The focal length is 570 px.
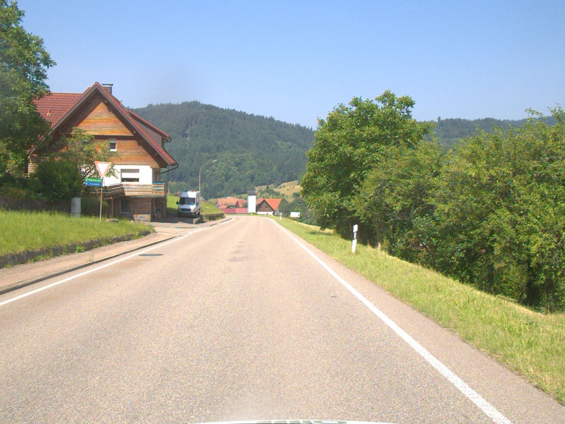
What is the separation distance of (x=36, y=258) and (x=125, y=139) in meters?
37.4

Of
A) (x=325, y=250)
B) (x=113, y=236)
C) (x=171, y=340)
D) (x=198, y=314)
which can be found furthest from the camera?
(x=113, y=236)

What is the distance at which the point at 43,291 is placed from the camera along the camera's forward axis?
34.5 feet

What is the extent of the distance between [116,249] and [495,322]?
15.8 m

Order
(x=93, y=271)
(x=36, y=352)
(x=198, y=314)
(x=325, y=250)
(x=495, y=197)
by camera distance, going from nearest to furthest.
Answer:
(x=36, y=352)
(x=198, y=314)
(x=93, y=271)
(x=495, y=197)
(x=325, y=250)

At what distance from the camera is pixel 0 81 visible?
27.9 meters

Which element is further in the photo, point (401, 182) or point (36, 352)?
point (401, 182)

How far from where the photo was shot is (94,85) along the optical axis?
163 ft

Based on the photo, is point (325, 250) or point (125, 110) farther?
point (125, 110)

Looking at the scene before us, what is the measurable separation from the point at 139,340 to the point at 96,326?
3.43ft

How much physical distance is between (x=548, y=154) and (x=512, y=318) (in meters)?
9.36

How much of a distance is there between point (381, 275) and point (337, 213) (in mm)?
23881

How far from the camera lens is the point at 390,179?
1035 inches

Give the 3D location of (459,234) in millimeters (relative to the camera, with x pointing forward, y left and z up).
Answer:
(20961, -6476, -791)

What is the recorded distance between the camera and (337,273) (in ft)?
45.3

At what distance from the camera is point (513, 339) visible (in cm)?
652

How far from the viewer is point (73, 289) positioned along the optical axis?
10.8m

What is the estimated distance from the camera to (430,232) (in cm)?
2326

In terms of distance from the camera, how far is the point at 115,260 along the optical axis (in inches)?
673

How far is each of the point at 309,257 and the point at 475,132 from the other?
6158mm

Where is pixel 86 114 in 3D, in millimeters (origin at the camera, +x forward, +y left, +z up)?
(50468, 17498, 8264)

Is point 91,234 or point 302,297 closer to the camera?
point 302,297

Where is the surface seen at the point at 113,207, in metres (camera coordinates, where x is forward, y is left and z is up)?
(48.44, 14.47, 0.37)
